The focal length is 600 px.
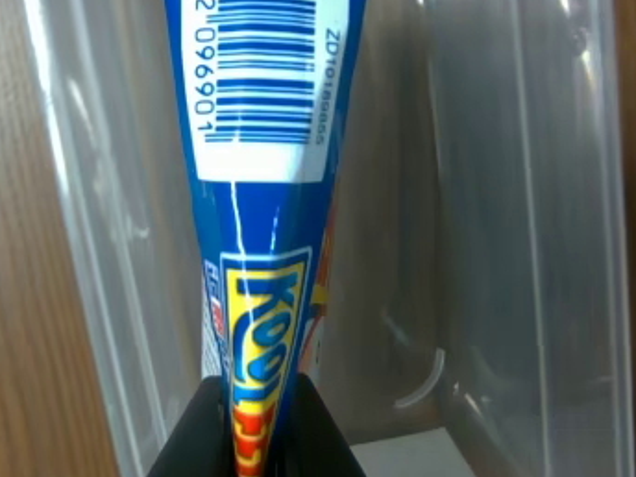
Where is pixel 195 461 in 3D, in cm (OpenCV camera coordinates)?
(-1.4, 2.5, 6.7)

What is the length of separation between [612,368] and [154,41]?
0.798ft

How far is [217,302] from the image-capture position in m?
0.075

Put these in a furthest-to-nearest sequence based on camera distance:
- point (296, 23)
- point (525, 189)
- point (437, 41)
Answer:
point (525, 189) > point (437, 41) > point (296, 23)

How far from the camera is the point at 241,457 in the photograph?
0.251 ft

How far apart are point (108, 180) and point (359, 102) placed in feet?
0.342

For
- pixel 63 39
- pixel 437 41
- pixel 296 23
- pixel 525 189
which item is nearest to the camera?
pixel 296 23

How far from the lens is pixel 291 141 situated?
0.070 m

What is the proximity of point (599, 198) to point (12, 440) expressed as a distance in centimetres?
26.9

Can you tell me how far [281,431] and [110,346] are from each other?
7.32 inches

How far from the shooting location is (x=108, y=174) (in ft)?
0.750

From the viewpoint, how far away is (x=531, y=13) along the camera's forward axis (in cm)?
24.3

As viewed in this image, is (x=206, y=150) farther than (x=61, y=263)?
No

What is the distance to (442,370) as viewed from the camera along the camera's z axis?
0.272 m

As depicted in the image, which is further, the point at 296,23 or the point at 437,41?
the point at 437,41

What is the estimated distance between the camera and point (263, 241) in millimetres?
72

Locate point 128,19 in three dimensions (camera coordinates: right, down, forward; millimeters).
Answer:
(-72, -83, 217)

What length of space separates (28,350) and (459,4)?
0.732 feet

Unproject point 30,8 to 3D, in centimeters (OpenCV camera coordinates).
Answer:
(-10.8, -8.7, 21.0)

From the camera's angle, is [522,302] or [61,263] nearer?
[61,263]

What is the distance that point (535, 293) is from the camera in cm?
27.1

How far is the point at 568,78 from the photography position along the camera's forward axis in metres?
0.251

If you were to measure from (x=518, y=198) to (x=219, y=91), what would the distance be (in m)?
0.213
